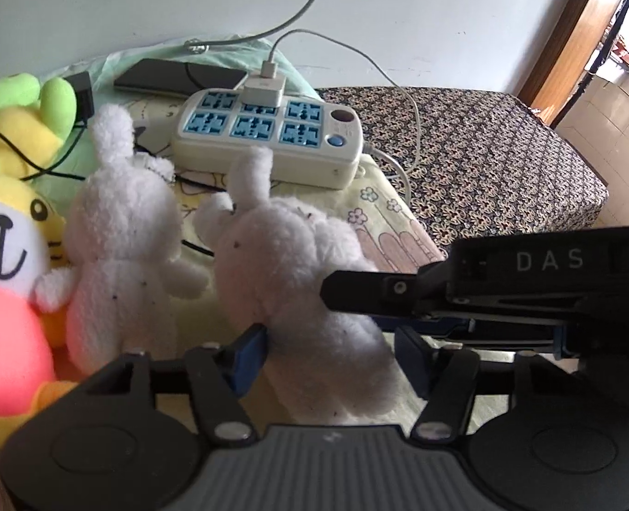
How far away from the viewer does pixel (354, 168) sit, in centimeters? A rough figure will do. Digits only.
27

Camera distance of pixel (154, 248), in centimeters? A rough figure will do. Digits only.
18

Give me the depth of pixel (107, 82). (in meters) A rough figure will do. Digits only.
0.33

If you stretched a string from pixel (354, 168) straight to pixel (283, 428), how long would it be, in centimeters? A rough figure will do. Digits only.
24

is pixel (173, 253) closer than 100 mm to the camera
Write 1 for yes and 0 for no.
0

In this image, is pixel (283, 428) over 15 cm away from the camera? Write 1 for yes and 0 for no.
0

